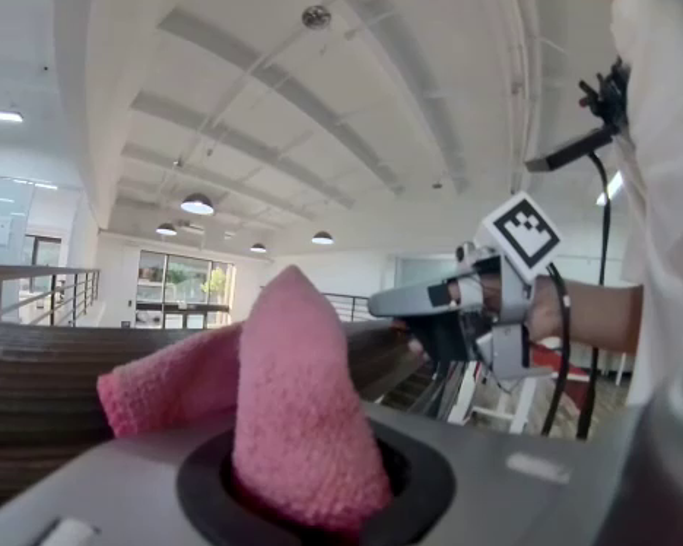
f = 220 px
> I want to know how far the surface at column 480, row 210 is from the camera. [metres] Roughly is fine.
4.5 m
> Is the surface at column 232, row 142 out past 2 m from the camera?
Yes
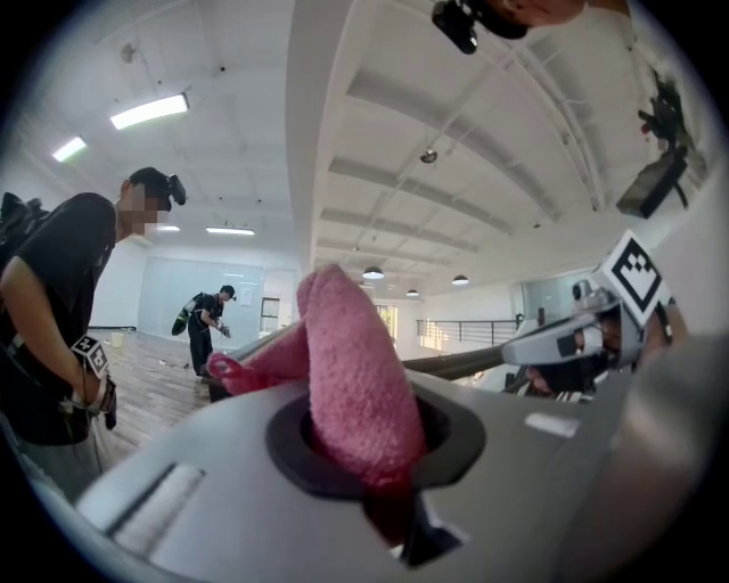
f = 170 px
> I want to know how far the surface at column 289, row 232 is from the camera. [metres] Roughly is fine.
4.8 m
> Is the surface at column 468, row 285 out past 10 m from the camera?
No
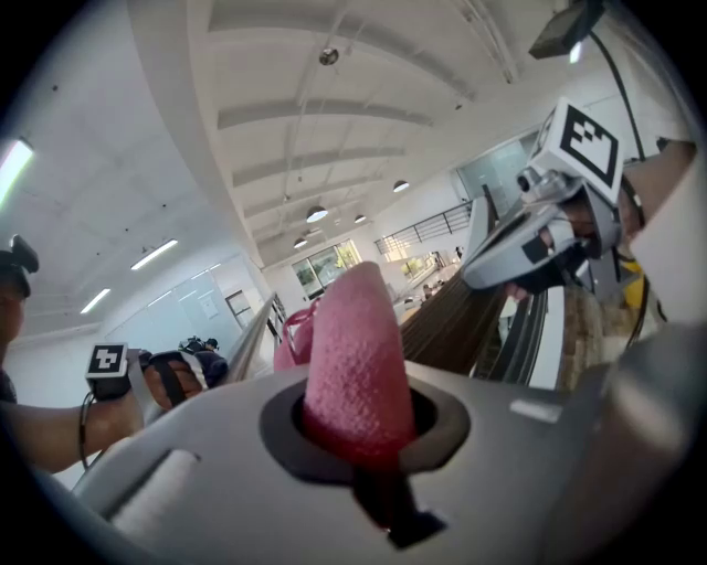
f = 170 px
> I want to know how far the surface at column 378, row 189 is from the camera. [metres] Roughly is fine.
6.8 m
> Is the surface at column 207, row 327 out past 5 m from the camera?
No
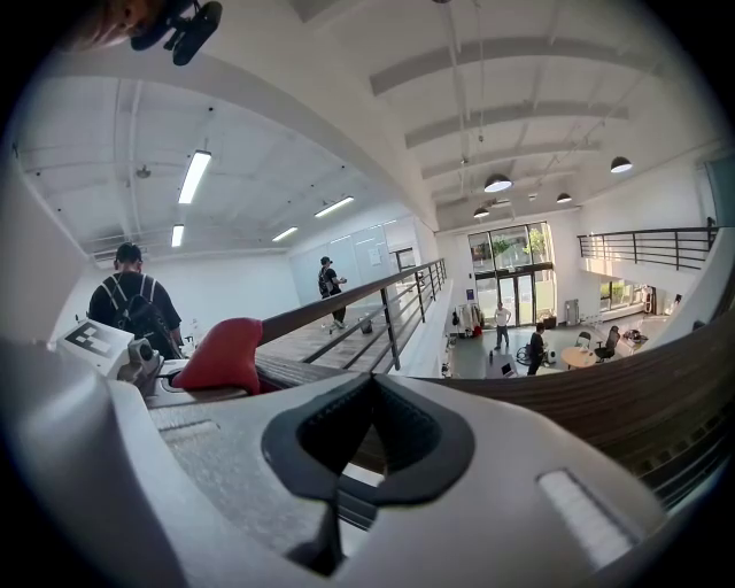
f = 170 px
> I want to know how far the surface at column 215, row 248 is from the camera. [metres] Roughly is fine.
4.2 m
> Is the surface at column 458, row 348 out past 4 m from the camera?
Yes
